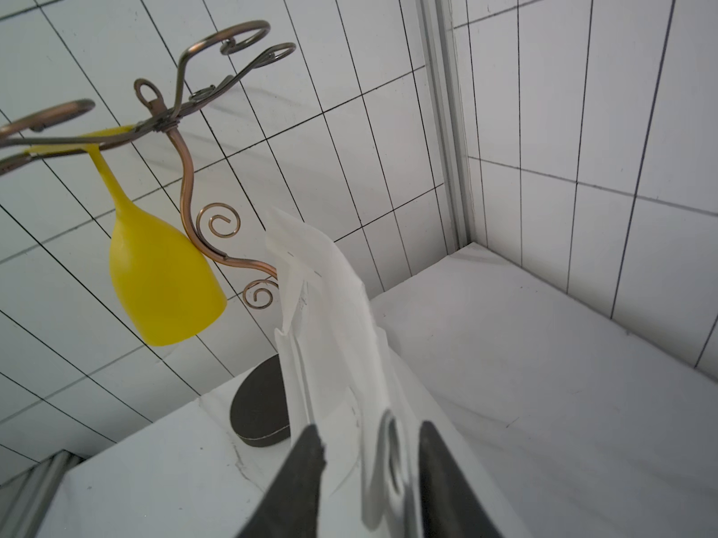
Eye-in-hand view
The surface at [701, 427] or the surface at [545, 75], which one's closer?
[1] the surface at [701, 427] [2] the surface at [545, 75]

1

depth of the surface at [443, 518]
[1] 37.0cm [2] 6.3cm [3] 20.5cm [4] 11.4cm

2

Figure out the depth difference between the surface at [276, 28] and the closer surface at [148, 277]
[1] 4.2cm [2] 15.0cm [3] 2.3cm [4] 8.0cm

4

